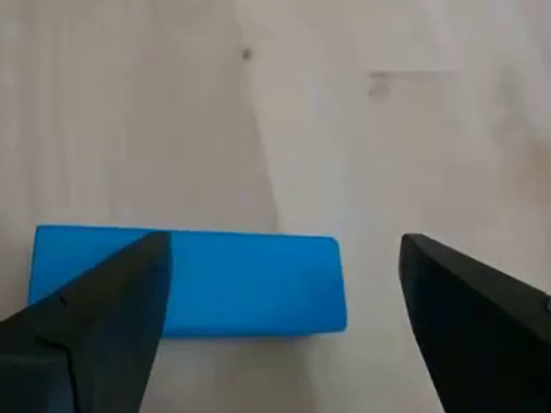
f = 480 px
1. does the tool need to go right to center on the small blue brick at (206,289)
Nope
